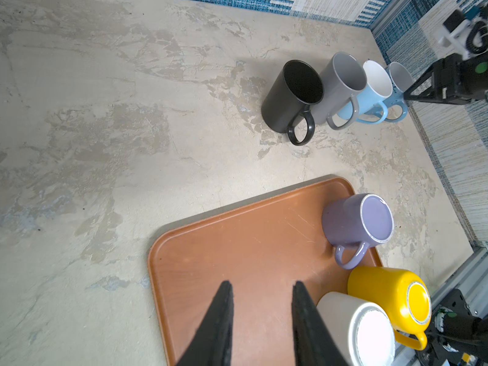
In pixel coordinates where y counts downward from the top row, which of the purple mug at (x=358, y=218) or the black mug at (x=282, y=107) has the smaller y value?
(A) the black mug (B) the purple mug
(A)
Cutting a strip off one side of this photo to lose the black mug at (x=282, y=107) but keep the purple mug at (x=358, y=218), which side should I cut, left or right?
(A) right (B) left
(B)
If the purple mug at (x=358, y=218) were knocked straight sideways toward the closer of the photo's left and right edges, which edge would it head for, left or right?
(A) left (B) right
(B)
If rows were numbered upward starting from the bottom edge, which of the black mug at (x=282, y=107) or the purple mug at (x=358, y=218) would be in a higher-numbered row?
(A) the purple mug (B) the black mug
(B)
